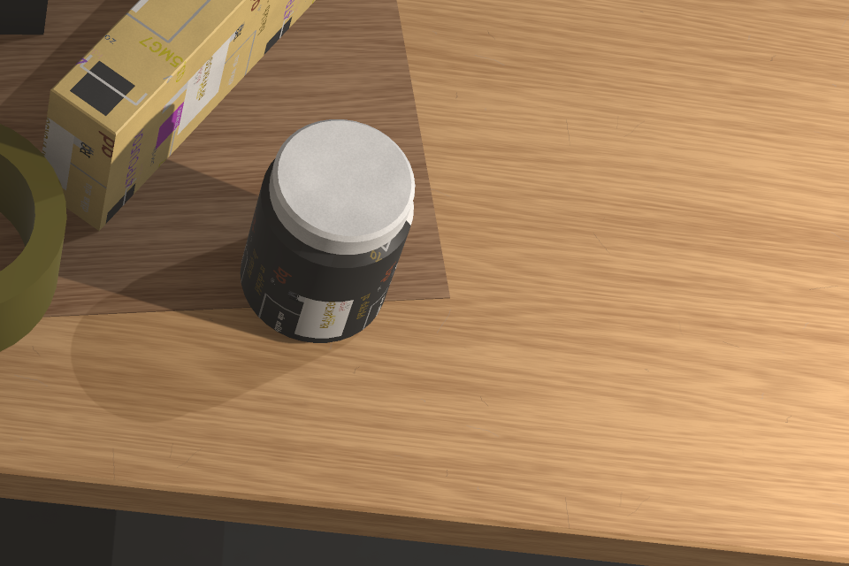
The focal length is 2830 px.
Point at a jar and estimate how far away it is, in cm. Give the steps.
Location: (328, 231)
Edge pixels: (256, 209), (400, 253)
Span in the image = sqrt((400 - 256)**2 + (253 - 209)**2) = 151 px
Real span ~ 6.8 cm
Distance from the camera = focal length * real span / span in the image = 2830 * 6.8 / 151 = 127.4 cm
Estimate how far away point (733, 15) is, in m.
1.464
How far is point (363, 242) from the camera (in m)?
1.243
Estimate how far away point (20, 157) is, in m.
1.284
